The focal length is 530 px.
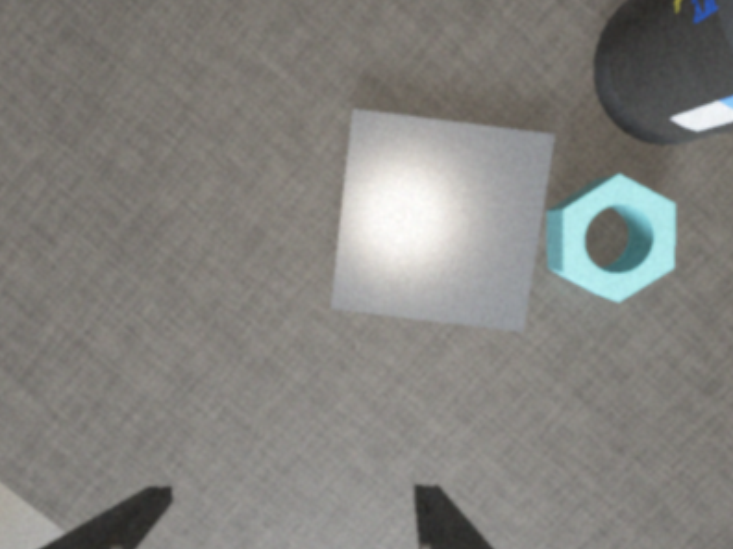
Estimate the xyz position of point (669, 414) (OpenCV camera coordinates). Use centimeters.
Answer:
(12.3, 5.7, 20.8)

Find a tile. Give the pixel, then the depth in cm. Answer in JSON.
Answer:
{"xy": [441, 220], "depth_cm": 19.8}

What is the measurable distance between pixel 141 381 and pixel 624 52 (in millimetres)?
214

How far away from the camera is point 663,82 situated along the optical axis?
15.3 centimetres

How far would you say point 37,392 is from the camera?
22.1 centimetres

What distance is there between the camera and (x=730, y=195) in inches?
7.78

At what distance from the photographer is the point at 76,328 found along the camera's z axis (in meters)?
0.217

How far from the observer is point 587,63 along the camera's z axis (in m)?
0.195

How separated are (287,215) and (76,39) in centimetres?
10.0

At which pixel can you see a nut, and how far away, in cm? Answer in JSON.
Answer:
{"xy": [641, 243], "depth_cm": 19.0}

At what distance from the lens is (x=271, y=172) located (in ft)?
0.676

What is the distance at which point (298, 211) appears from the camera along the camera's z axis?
0.679ft

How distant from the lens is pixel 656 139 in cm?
18.9

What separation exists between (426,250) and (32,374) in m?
0.166

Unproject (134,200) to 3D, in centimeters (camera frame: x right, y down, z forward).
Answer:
(-8.9, -2.8, 21.0)

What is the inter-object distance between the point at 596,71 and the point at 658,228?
0.202ft
